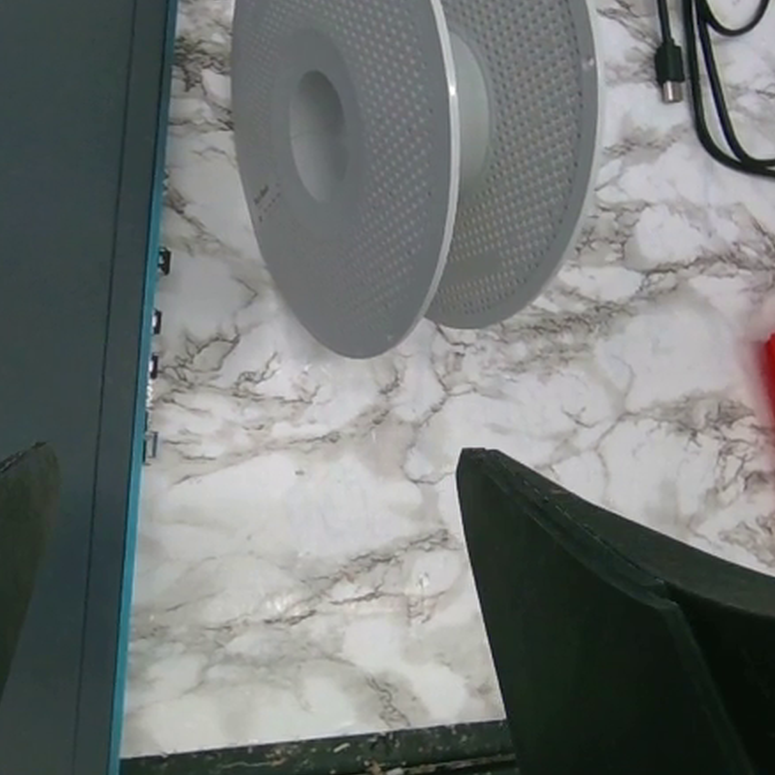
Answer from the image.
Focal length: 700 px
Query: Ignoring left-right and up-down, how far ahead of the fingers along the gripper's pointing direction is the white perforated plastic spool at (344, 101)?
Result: Estimated 17.9 cm.
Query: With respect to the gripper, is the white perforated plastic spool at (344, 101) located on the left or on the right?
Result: Right for the white perforated plastic spool at (344, 101).
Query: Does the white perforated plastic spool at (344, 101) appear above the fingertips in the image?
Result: Yes.
